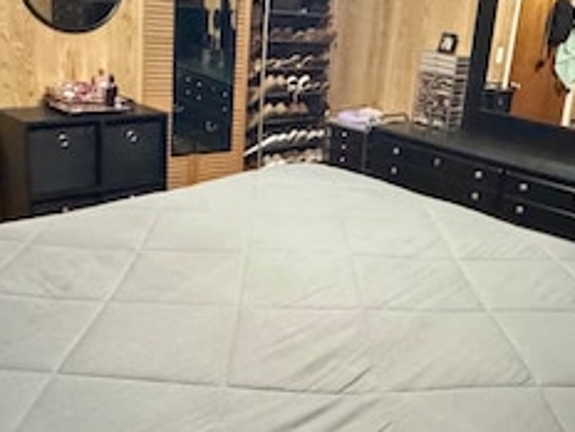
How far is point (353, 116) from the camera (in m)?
3.706
